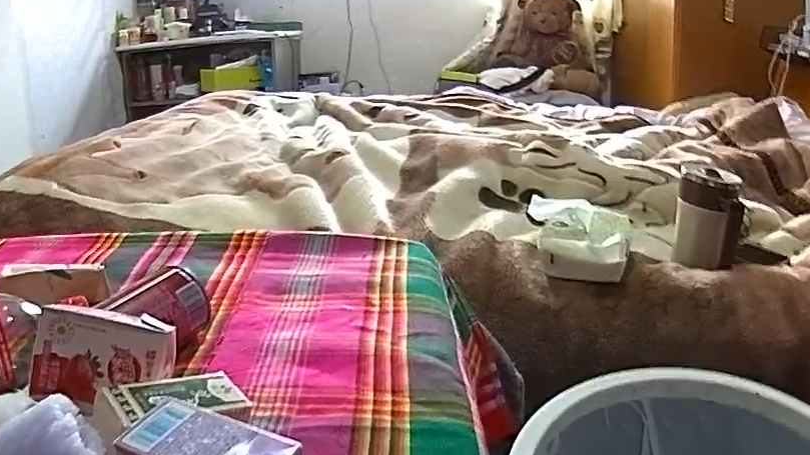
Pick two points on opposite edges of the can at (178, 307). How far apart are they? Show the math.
Real size ≈ 5.4 cm
Edges: (134, 284), (207, 323)
Size in pixels = √((207 - 134)² + (323 - 284)²) = 83 px
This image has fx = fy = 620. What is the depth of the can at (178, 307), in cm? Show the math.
Depth = focal length · real size / size in pixels = 620 · 5.4 / 83 = 40.3 cm
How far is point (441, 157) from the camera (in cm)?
93.3
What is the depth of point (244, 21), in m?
2.574
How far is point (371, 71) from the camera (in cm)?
263.4
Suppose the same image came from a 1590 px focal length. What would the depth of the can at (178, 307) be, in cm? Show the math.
Depth = focal length · real size / size in pixels = 1590 · 5.4 / 83 = 103.4 cm
